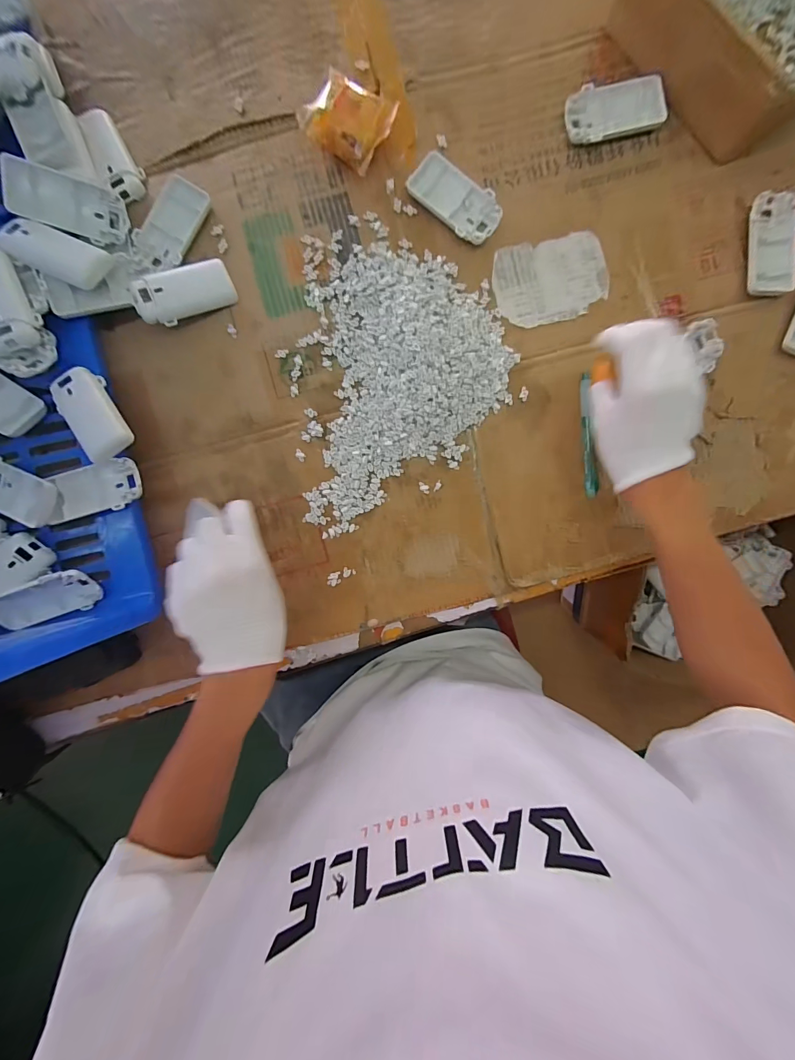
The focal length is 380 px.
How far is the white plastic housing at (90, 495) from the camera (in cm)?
37.4
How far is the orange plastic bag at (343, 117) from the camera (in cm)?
37.7
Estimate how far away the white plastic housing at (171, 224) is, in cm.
39.5
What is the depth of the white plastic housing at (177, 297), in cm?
38.7
